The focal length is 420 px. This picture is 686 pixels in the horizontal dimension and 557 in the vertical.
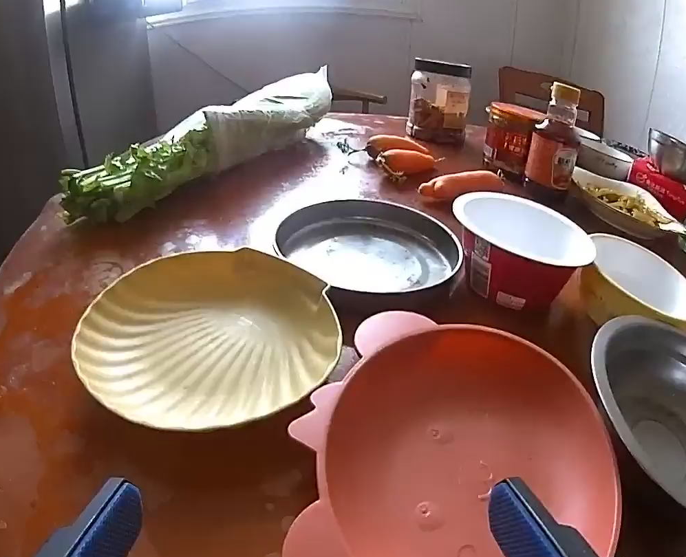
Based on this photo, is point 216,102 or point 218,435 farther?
point 216,102

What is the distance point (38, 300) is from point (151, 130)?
4.039 feet

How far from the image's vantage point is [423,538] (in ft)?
0.470

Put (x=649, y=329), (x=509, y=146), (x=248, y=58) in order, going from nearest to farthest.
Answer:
(x=649, y=329) < (x=509, y=146) < (x=248, y=58)

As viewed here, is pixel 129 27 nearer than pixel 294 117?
No

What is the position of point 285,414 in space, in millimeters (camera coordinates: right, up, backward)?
(-28, -66, -199)

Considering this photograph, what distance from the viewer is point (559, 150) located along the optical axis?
44.7 centimetres

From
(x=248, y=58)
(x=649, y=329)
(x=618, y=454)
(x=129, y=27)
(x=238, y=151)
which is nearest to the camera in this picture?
(x=618, y=454)

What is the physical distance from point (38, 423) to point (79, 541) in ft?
0.513

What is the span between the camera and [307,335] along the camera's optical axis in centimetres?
23.2

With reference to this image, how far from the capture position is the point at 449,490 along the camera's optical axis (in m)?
0.163

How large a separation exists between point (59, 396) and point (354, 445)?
16.9 centimetres

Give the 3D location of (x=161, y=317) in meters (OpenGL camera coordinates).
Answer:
(-0.113, -0.021, -0.245)

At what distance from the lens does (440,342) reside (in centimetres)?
21.4

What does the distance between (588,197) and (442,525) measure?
0.463m

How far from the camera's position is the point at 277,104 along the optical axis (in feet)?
1.746

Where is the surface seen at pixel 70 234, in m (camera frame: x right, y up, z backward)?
(-0.267, 0.056, -0.357)

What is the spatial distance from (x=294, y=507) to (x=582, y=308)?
266 mm

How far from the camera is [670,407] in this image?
208mm

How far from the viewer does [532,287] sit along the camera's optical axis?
26.3cm

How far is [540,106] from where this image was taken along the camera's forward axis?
4.134ft

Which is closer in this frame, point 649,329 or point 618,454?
point 618,454

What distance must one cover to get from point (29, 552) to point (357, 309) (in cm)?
22.6
